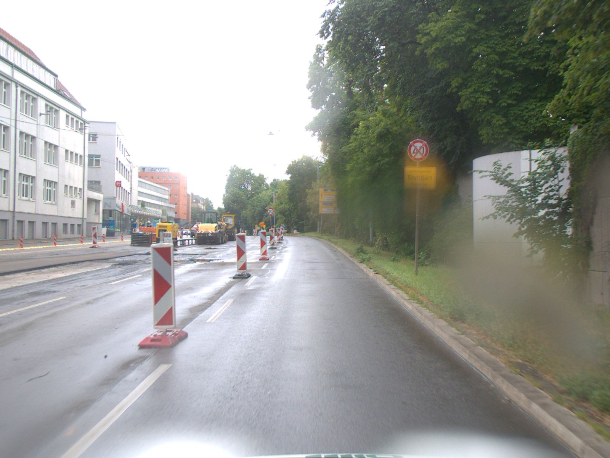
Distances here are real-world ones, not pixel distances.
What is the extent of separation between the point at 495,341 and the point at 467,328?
161 centimetres

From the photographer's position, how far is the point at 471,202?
86.8 feet

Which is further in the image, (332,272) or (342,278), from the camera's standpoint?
(332,272)

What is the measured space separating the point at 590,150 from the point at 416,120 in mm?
19916

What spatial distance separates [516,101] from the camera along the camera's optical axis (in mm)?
21990

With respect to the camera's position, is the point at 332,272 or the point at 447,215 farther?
the point at 447,215

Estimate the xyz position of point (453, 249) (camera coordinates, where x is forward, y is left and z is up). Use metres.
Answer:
(24.45, -5.96, -0.77)

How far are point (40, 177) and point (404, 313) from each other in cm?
5897

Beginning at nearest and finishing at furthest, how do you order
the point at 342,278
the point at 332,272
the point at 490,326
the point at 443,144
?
1. the point at 490,326
2. the point at 342,278
3. the point at 332,272
4. the point at 443,144

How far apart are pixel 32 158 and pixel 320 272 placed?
162 feet

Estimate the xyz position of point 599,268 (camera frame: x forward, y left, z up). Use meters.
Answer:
(13.18, -6.38, -0.82)

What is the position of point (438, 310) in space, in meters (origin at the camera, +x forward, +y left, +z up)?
(10.01, -2.18, -1.26)

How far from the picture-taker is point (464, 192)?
27.0m

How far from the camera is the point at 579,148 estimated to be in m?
13.4

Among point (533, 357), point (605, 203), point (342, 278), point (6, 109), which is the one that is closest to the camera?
point (533, 357)

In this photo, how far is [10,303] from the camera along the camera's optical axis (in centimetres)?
1224

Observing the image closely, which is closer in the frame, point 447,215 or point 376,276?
point 376,276

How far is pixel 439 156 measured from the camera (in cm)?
2844

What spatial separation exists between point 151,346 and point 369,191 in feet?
77.2

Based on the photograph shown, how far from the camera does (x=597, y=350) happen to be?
6255mm

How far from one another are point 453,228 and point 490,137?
162 inches

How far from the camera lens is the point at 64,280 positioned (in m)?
17.2

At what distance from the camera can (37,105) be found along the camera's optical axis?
61.7 m
